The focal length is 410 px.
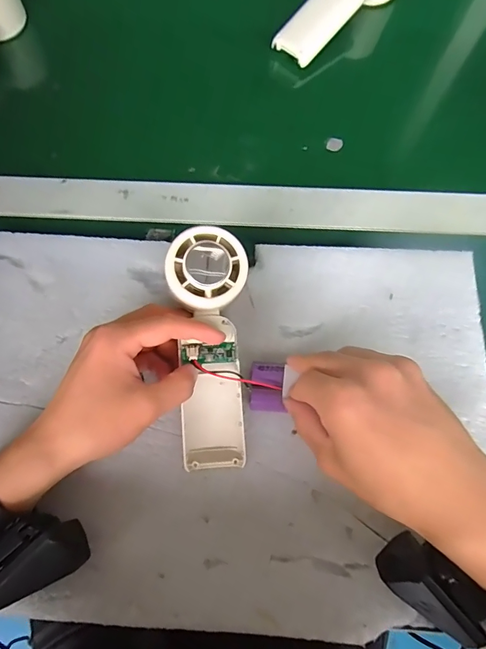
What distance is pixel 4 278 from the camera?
320 mm

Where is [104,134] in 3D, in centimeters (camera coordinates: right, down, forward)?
(-20.4, -27.7, 59.7)

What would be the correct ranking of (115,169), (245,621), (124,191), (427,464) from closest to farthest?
1. (427,464)
2. (245,621)
3. (124,191)
4. (115,169)

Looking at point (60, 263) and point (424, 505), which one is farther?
point (60, 263)

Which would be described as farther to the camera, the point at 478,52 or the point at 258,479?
the point at 478,52

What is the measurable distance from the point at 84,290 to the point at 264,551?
0.238 metres

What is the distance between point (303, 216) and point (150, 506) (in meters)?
0.266

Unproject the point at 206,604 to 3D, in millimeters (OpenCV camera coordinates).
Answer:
(-24, 184, 257)

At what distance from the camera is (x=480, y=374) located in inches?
12.49

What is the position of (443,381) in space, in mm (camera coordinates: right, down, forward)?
(147, 43, 313)

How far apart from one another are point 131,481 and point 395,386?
0.187m

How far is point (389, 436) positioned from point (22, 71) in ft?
1.737

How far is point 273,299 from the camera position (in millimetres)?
335

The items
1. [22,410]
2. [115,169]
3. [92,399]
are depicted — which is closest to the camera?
[92,399]

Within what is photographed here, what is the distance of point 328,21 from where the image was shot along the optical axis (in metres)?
0.414

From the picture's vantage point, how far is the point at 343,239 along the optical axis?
35.5cm

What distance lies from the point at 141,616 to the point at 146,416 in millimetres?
136

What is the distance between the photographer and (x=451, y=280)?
0.341 meters

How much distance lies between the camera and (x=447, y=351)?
323 mm

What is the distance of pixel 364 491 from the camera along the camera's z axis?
0.219m

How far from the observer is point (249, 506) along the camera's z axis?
0.920ft

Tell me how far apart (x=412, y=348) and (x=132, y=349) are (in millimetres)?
211

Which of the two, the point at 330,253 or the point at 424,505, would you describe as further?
the point at 330,253
